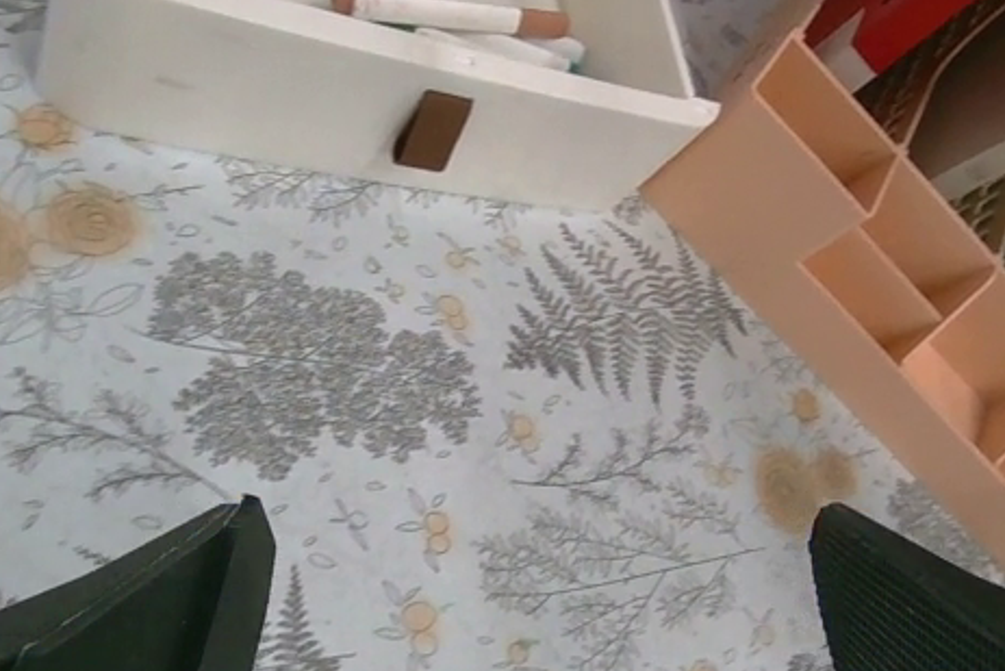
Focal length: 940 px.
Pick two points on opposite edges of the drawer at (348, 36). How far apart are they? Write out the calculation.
Real size ~ 26.1 cm
Edge pixels: (46, 36), (676, 36)
Size in pixels = 676 - 46 = 630 px
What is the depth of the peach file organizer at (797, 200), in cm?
48.4
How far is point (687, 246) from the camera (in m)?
0.497
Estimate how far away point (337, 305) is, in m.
0.370
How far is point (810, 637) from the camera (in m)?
0.443
